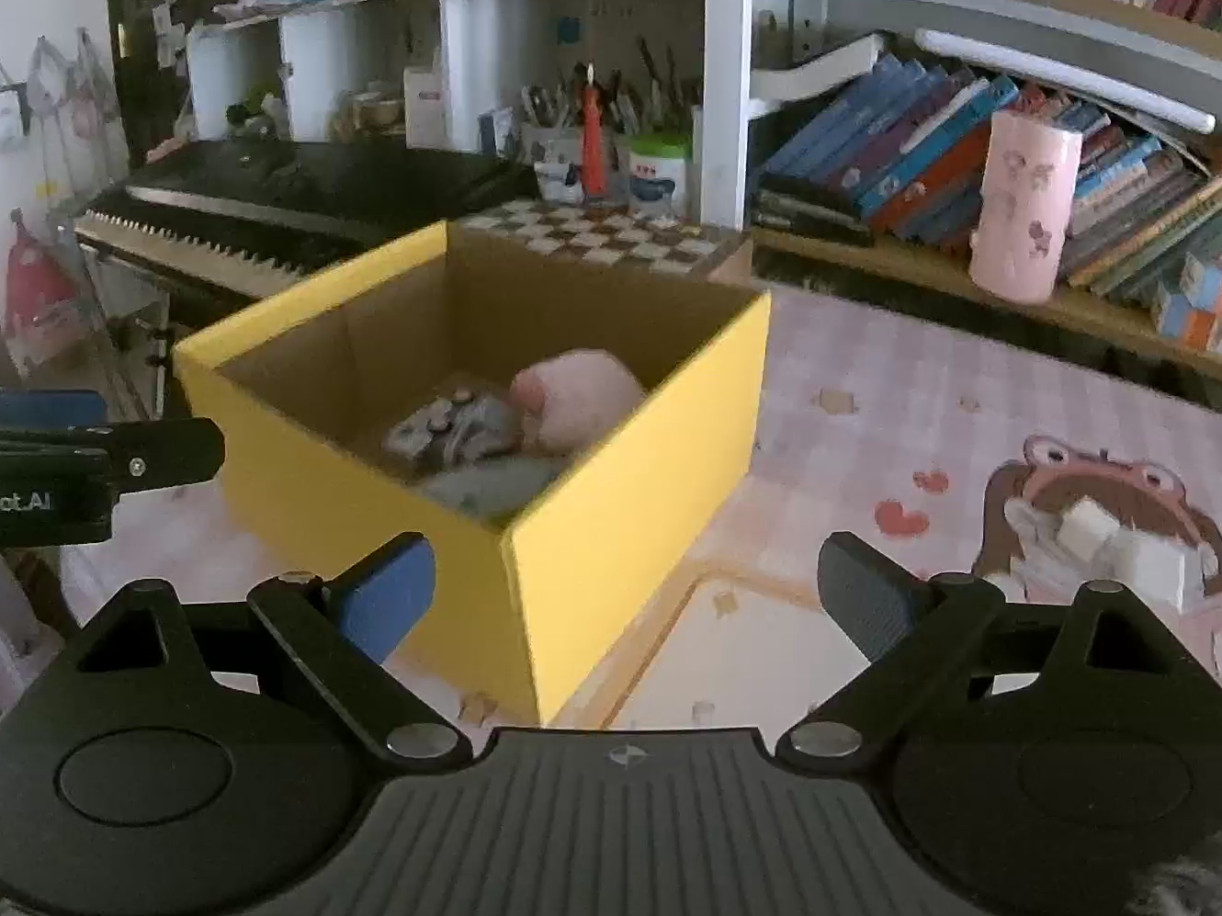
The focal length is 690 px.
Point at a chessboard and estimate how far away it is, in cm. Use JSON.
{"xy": [594, 227], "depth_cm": 65.1}
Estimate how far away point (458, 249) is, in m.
0.455
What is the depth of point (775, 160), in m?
0.689
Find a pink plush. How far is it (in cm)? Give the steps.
Pixel: (575, 401)
Edges: (520, 420), (637, 379)
Span in pixels = sqrt((637 - 520)**2 + (420 - 379)**2) = 124 px
Actual span ~ 6.5 cm
Distance from the camera = focal length * actual span / span in pixels = 690 * 6.5 / 124 = 36.2 cm
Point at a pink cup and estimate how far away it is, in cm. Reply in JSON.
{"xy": [1025, 209], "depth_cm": 50.4}
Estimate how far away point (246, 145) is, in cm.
102.8
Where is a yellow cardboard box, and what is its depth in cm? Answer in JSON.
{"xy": [639, 503], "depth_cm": 27.7}
